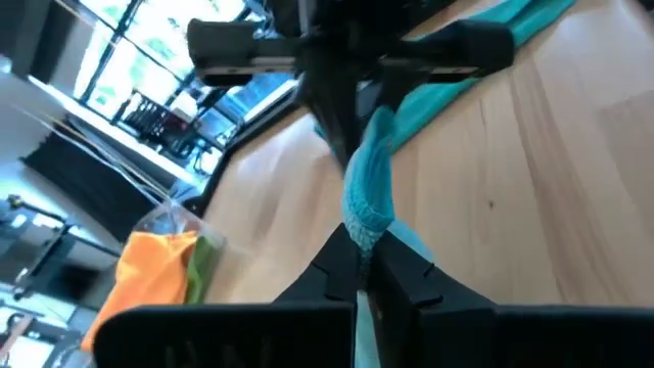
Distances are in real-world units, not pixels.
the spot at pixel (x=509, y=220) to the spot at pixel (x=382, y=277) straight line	19.3 centimeters
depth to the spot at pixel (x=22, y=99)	344.1 centimeters
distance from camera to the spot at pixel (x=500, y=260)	22.3 centimeters
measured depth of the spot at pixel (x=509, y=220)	23.4 centimeters
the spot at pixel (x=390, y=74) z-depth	19.0 centimeters
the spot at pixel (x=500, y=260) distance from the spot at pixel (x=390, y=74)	14.4 centimeters
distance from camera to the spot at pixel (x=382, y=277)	7.9 centimeters
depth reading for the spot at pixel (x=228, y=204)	65.7 centimeters
